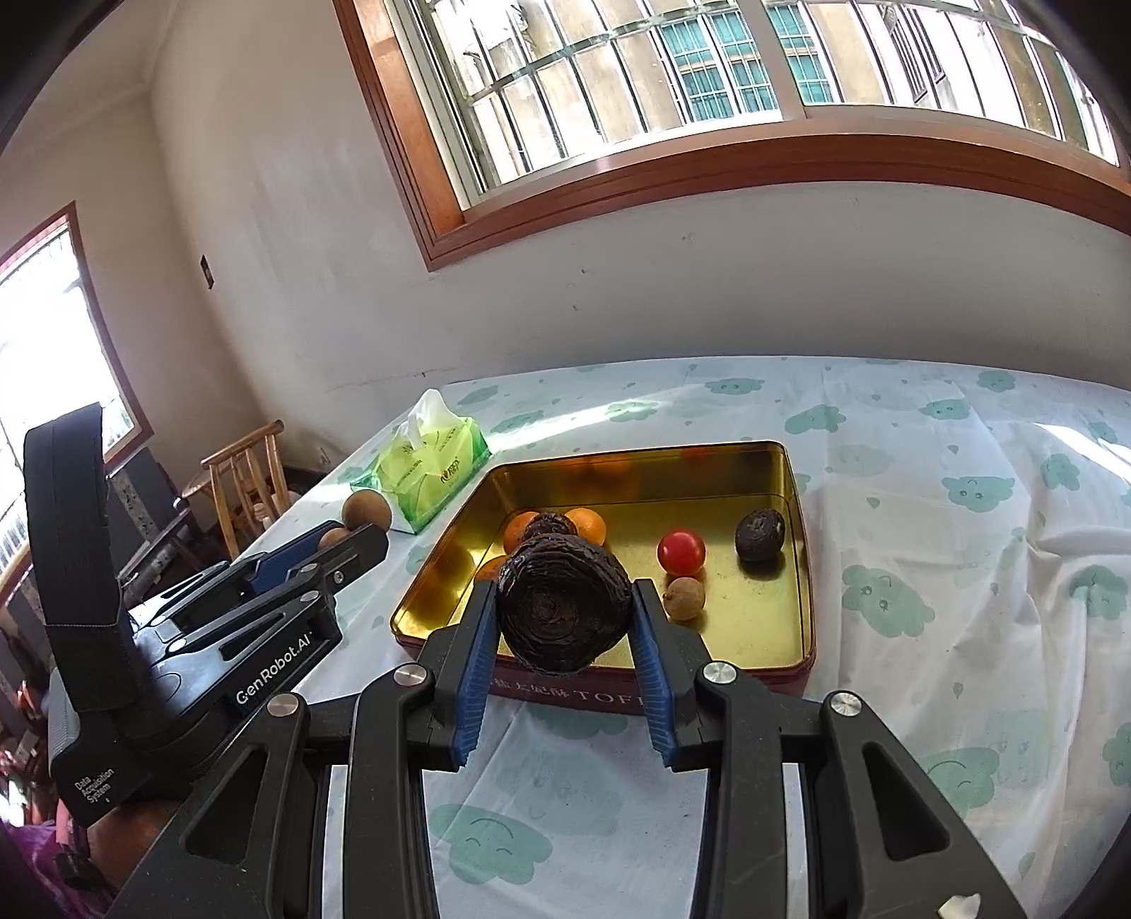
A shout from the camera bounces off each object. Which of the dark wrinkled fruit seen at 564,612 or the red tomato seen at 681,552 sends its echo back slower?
the red tomato
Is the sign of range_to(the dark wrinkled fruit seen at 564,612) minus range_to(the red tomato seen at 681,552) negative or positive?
negative
